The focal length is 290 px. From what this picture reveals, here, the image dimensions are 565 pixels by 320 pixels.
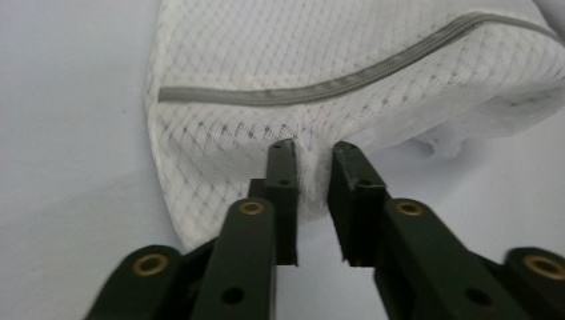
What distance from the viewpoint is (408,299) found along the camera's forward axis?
0.06 metres

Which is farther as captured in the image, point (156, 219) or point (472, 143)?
point (472, 143)

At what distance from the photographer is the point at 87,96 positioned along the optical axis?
12.7 centimetres

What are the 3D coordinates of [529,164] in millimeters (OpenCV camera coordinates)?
(178, 4, 205)

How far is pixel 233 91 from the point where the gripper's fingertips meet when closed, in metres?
0.06

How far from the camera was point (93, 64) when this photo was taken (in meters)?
0.13

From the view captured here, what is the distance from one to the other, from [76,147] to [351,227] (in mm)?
113

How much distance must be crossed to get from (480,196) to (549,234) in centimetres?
5.5

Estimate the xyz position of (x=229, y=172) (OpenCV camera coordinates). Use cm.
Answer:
(-1.9, 0.5, 11.0)

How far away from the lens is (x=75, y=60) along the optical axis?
0.431 feet

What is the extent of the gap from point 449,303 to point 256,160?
7.7 cm

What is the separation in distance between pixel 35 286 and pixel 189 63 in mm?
106

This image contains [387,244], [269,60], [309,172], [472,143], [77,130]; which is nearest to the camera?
[387,244]

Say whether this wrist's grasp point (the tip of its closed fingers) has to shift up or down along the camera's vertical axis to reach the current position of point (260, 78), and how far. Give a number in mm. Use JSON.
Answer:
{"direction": "up", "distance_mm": 49}

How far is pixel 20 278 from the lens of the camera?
9.7 cm

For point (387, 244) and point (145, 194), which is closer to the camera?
point (387, 244)

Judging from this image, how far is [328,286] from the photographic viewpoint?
0.13 meters

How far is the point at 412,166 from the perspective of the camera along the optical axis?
16.9 centimetres

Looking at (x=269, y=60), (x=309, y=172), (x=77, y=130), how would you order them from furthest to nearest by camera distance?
(x=269, y=60)
(x=77, y=130)
(x=309, y=172)

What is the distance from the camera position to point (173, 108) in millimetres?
119

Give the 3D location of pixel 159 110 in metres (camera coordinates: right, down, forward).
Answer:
(-0.051, -0.021, 0.121)

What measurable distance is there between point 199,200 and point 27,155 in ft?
0.24

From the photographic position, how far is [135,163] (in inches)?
4.80

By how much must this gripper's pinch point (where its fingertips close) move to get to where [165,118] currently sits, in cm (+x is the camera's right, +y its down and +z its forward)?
(-5.7, -2.3, 0.3)

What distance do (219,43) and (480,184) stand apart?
7.07 inches

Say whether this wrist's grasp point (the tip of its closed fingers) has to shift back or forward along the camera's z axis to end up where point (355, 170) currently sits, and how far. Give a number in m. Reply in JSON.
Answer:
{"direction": "back", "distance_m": 0.031}

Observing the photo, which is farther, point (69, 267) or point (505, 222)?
point (505, 222)
